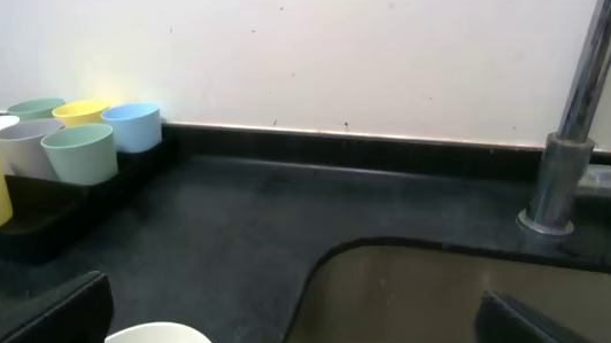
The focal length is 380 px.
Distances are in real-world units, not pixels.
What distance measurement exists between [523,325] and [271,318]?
250mm

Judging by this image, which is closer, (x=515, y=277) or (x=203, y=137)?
(x=515, y=277)

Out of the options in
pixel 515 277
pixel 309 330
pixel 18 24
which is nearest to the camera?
pixel 309 330

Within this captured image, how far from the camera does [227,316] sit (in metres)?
0.307

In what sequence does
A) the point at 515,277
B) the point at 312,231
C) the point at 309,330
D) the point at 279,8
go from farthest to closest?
the point at 279,8 > the point at 312,231 > the point at 515,277 > the point at 309,330

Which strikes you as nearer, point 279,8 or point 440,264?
point 440,264

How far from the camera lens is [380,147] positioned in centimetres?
51.1

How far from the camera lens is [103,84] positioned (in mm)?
579

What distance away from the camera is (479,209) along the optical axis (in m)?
0.436

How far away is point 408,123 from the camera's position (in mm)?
508

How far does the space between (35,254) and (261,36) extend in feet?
1.186

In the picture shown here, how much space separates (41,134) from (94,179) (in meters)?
0.102

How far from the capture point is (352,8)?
458 millimetres

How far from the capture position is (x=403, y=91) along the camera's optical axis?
19.29 inches

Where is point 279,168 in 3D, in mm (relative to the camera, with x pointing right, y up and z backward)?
(-37, 5, -533)

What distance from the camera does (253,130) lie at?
21.48 inches

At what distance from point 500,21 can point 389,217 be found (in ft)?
0.846

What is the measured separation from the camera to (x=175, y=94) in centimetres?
56.2

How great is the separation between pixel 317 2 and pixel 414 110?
18.5 centimetres

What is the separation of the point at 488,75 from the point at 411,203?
0.603 feet

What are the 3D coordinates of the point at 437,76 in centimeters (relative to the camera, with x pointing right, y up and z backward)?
(16.5, 12.0, -47.3)

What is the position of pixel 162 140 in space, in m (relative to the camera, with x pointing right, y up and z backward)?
(-0.213, 0.046, -0.553)
